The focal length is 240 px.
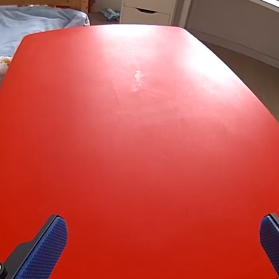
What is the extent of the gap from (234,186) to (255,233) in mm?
74

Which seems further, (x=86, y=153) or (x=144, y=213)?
(x=86, y=153)

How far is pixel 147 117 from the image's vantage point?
0.382 m

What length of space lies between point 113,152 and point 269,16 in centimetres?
196.1

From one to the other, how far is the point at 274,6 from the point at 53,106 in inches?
54.33

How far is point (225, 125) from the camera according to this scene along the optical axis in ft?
1.282

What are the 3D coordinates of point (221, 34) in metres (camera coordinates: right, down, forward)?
(0.692, -0.938, 1.828)

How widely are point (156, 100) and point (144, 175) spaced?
6.50 inches

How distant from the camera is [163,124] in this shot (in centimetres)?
37.4

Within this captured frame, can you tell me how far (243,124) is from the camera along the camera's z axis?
398 mm

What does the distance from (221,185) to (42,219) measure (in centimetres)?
23.4

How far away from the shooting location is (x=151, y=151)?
334mm

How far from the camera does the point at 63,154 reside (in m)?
0.313

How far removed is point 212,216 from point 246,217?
0.160 ft

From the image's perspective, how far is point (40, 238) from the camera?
0.295ft

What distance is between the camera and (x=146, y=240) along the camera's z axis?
0.241m

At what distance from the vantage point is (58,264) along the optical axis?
0.694 ft

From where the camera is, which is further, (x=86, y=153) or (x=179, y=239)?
(x=86, y=153)

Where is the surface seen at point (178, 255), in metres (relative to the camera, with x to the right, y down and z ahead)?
(0.040, 0.126, 0.231)

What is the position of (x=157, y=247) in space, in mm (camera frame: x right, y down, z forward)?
(17, 117, 236)

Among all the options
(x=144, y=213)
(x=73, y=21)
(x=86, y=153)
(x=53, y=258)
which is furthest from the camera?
(x=73, y=21)

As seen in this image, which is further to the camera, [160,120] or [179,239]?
[160,120]

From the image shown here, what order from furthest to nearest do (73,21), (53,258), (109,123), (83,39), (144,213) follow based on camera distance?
(73,21) → (83,39) → (109,123) → (144,213) → (53,258)
